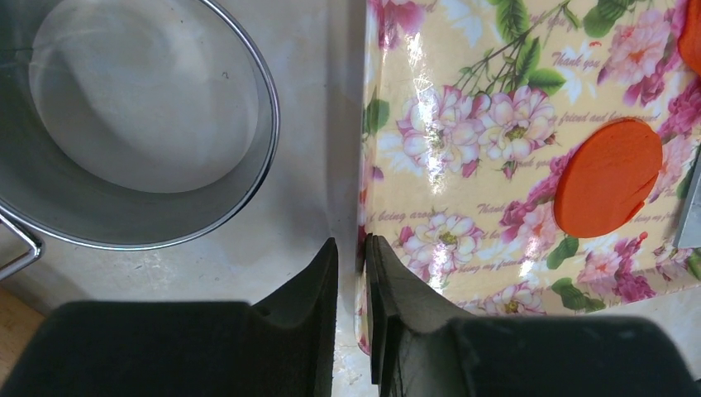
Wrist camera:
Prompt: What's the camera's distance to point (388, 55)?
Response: 126 mm

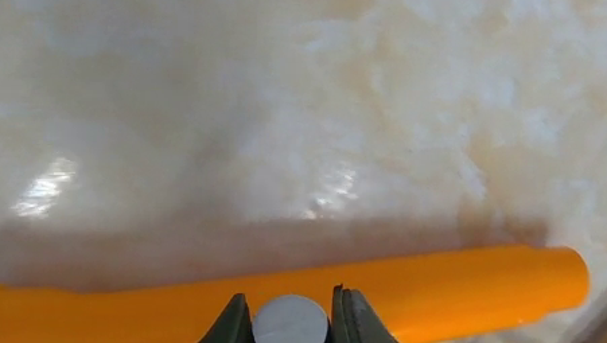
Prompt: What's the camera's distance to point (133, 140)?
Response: 180 mm

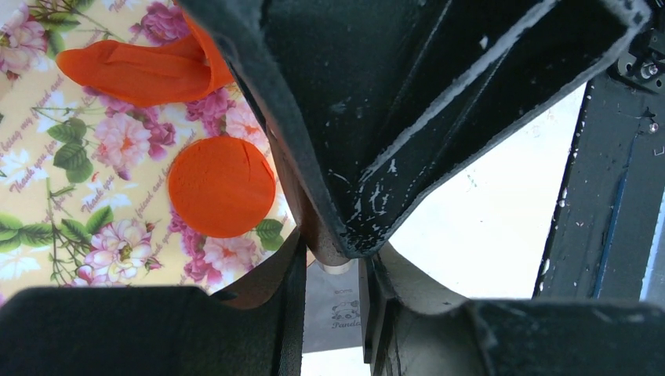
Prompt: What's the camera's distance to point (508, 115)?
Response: 66 mm

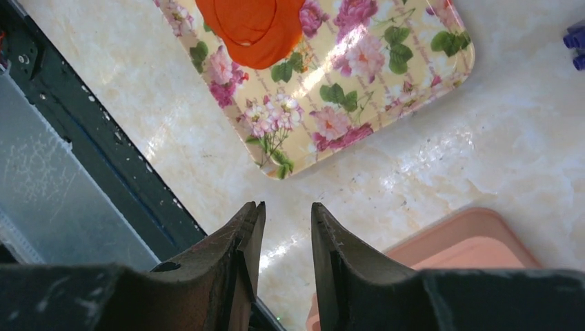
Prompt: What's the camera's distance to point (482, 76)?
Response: 222 mm

